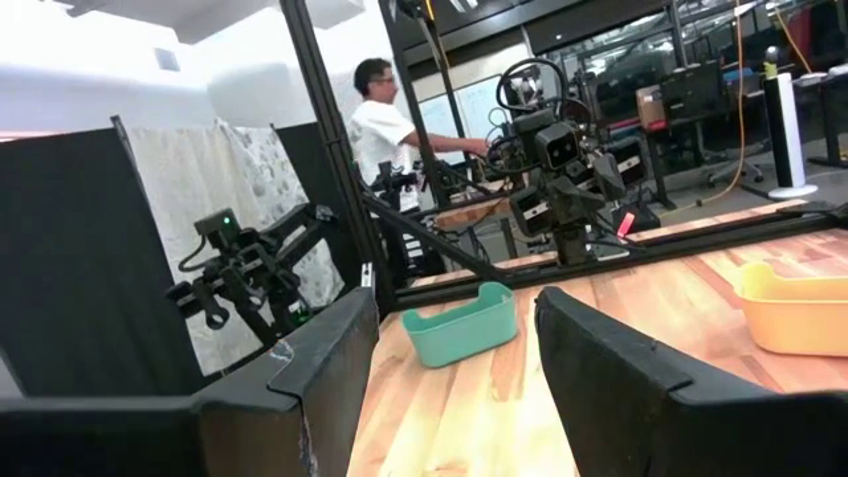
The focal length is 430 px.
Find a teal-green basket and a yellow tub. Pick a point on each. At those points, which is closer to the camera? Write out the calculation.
Teal-green basket: pixel (464, 331), depth ≈ 55.9 cm
Yellow tub: pixel (796, 306), depth ≈ 36.6 cm
Compare the depths: 36.6 < 55.9
Closer: yellow tub
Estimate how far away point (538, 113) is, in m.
0.605
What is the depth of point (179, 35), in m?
3.571
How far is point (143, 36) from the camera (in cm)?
326.4
